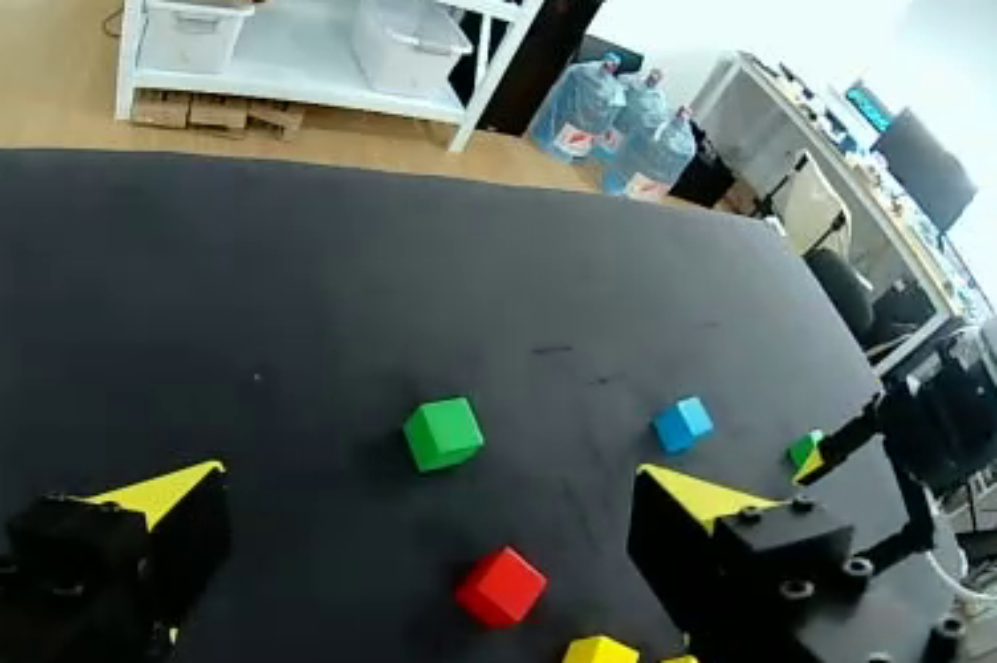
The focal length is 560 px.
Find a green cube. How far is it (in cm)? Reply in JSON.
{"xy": [441, 430], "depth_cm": 29.4}
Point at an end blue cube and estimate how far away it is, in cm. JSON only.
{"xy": [682, 422], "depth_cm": 37.6}
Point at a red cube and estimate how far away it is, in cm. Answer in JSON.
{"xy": [505, 582], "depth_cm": 24.6}
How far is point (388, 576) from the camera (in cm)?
25.4
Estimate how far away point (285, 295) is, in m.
0.347
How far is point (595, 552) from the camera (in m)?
0.306
